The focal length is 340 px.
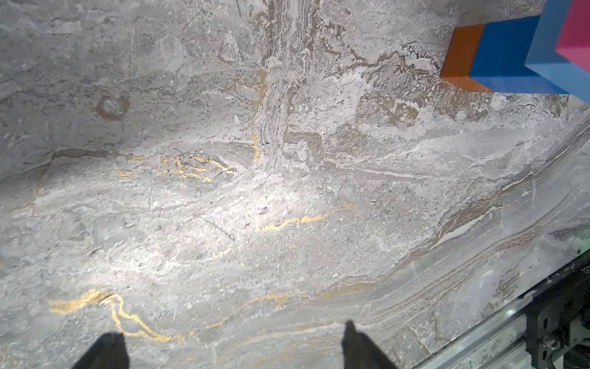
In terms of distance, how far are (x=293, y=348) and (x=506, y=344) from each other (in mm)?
234

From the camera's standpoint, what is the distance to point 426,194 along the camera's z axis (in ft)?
0.85

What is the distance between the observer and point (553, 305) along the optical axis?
1.190 feet

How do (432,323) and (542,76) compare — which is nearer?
(542,76)

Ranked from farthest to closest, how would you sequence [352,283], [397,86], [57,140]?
[352,283]
[397,86]
[57,140]

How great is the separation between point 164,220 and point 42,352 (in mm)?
83

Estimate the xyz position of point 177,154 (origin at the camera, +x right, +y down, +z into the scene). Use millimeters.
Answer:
(-59, -14, 161)

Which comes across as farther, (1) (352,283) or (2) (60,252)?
(1) (352,283)

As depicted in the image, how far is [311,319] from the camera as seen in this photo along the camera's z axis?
232 mm

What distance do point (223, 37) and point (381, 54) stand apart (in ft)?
0.33

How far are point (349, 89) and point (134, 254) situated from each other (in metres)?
0.15

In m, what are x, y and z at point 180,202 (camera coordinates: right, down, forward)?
(-0.060, 0.008, 0.168)

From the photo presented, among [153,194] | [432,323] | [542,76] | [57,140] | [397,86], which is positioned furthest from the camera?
[432,323]

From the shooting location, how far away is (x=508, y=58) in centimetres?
20.4

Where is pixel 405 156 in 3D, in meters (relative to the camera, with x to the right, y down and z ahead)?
(0.071, -0.019, 0.240)

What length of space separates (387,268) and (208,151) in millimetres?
156

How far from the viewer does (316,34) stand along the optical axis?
18.5 cm

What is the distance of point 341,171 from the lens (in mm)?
216

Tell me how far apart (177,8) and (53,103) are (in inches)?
2.71

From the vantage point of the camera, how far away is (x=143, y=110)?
148 millimetres

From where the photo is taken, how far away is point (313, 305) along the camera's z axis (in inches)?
9.05

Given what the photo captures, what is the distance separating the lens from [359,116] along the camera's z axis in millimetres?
213

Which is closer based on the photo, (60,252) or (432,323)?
(60,252)
